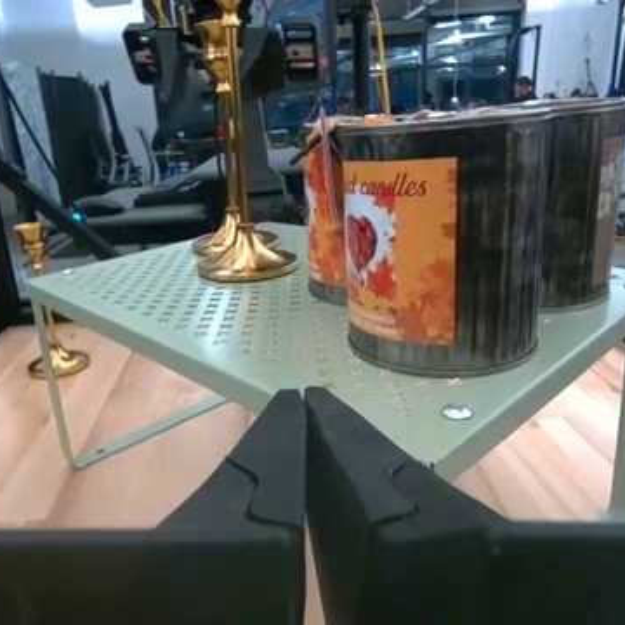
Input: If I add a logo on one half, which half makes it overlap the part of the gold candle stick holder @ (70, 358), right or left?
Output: left
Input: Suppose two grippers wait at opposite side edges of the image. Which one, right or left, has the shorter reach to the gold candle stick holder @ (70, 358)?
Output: left
